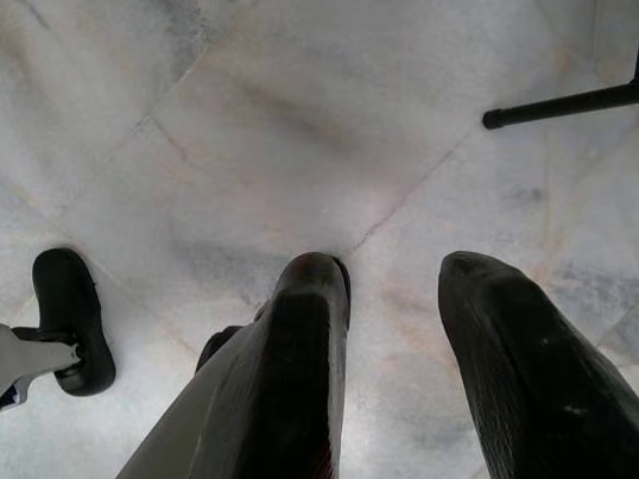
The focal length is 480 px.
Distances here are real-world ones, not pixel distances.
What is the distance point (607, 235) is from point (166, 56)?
0.64 meters

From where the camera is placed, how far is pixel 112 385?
65.9 cm

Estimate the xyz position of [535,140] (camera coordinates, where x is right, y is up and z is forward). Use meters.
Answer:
(0.287, 0.131, 0.624)

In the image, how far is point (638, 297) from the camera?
2.064ft

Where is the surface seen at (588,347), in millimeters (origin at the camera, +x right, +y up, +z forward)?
(37, -15, 64)

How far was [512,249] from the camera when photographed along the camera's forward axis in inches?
24.79

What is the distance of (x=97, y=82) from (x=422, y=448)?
0.65 m

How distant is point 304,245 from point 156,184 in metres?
0.21

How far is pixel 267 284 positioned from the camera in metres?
0.65

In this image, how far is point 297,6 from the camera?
24.92 inches

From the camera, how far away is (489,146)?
626 millimetres

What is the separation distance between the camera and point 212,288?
0.65m

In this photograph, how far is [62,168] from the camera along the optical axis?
0.66 metres

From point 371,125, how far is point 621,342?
449 millimetres

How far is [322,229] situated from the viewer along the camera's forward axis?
0.64 m

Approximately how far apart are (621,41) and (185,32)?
1.901ft

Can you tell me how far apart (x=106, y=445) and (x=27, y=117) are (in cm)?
45.2

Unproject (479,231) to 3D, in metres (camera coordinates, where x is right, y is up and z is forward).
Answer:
(0.213, 0.011, 0.630)
